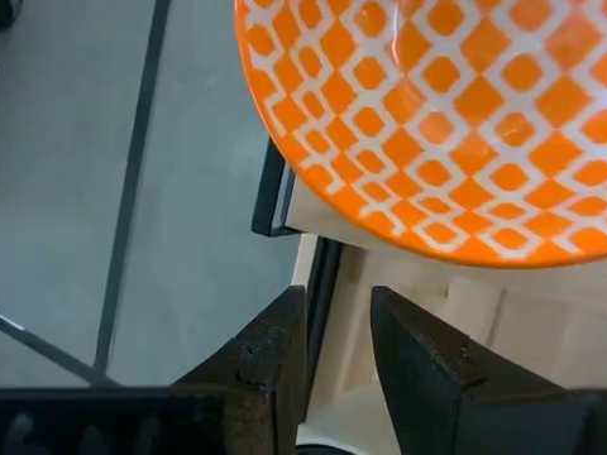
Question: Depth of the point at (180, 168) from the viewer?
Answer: 56 in.

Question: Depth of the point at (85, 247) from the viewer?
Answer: 64 in.

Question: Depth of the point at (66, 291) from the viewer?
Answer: 66 in.

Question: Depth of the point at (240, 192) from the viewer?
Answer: 53 in.

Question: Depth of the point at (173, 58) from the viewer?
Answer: 57 in.

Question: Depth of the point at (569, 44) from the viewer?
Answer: 6 in.

